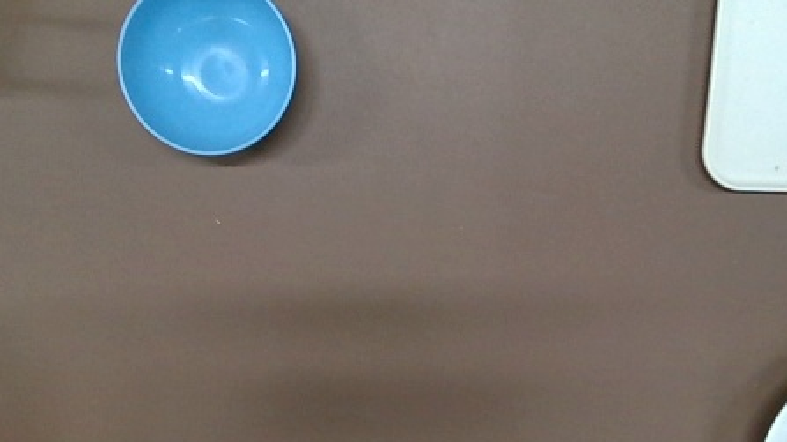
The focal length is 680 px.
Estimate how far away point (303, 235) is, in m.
0.580
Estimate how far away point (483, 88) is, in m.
0.558
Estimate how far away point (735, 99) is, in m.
0.554
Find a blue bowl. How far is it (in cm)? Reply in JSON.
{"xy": [206, 46], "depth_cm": 54.3}
